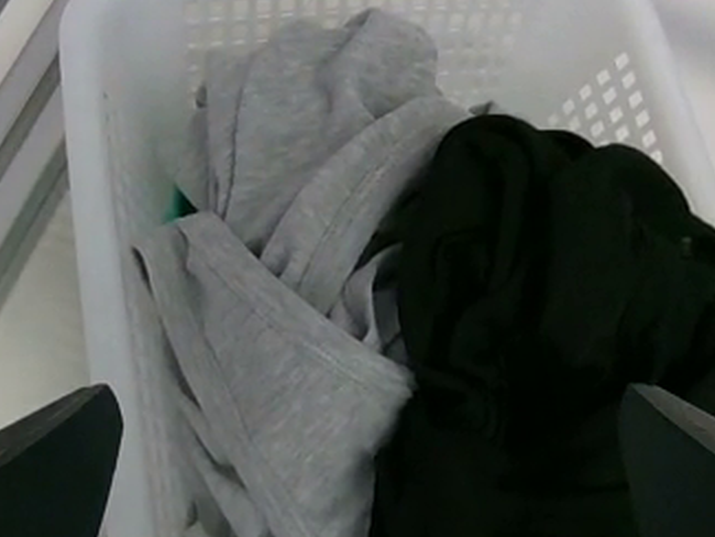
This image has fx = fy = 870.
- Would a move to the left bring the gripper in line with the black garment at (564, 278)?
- no
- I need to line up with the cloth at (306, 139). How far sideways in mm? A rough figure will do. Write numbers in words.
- left twenty-five millimetres
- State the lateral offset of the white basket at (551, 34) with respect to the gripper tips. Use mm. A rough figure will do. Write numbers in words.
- right eighty-seven millimetres
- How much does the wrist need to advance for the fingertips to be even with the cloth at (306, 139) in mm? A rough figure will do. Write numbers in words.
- one hundred seventy millimetres
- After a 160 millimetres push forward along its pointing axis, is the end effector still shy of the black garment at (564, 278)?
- no
